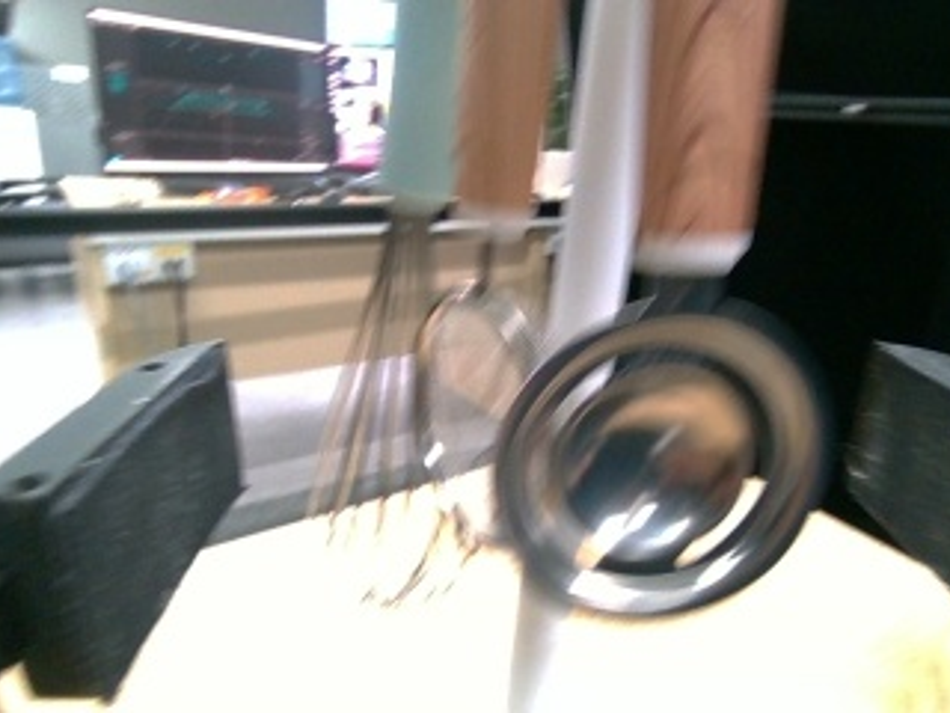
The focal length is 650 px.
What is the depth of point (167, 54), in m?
1.551
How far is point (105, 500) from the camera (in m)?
0.065
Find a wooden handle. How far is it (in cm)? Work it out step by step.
Position in the image: (512, 31)
Opposite edges: (462, 105), (545, 109)
Span in the image = √((545 - 462)² + (109 - 105)²) = 83 px
Real span ≈ 2.2 cm
Distance = focal length · real span / span in the image = 650 · 2.2 / 83 = 17.2 cm
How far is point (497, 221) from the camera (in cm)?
17.7
